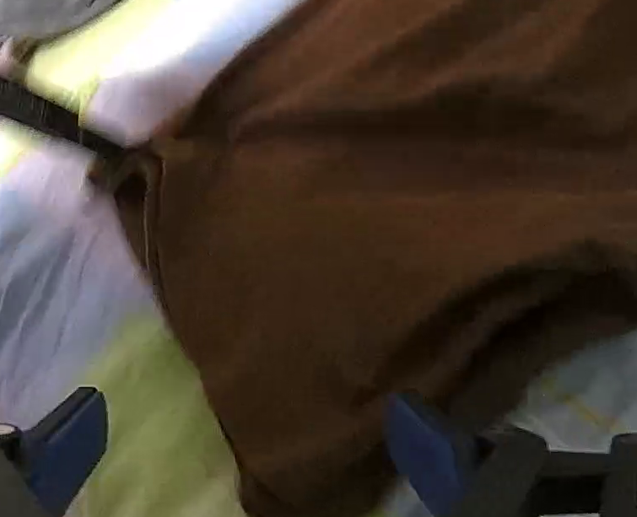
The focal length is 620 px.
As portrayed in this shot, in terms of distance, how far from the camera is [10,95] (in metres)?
0.232

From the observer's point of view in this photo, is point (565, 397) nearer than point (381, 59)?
Yes

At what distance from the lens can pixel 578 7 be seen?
0.973 feet

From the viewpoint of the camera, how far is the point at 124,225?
0.285 m

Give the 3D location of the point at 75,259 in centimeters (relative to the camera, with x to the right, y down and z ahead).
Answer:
(-11.8, 0.1, 29.1)

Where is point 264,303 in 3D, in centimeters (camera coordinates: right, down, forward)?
(-2.0, 1.7, 23.6)

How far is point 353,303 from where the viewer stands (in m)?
0.224

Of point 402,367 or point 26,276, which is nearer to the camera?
point 402,367

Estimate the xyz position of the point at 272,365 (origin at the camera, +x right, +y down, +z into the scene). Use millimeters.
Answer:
(-16, 38, 219)

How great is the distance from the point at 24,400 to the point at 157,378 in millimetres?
77

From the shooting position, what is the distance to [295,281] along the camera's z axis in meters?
0.238

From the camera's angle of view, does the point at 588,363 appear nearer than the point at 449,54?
Yes

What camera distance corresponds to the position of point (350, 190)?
273 millimetres

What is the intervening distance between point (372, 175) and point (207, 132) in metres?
0.094

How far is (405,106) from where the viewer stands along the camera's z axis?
0.288m

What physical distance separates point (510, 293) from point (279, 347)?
84 millimetres

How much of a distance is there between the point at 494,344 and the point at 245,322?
9.3 centimetres

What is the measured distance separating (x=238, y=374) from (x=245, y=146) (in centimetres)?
13.1

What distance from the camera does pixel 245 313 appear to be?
237mm

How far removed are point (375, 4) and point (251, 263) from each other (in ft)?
0.599

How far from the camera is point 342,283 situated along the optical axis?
0.231 meters
